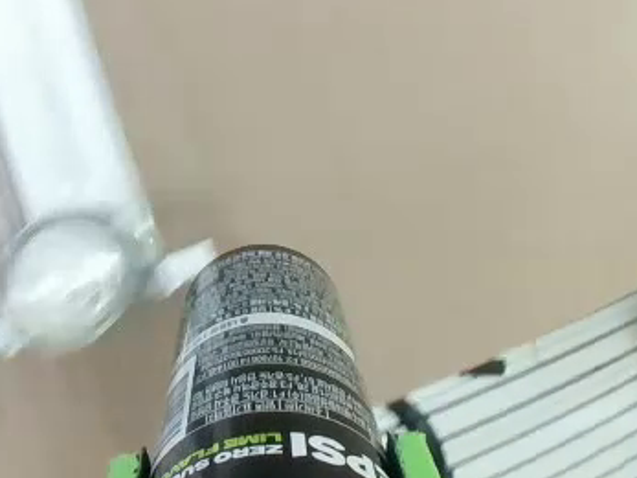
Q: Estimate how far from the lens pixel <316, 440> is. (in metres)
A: about 0.119 m
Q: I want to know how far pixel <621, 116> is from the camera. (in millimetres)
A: about 486 mm
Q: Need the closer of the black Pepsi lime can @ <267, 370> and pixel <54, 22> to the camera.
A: the black Pepsi lime can @ <267, 370>
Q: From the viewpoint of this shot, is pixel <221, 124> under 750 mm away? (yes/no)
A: yes
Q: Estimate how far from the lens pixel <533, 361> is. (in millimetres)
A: about 626 mm
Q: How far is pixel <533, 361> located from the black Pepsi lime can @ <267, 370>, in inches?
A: about 21.4 in
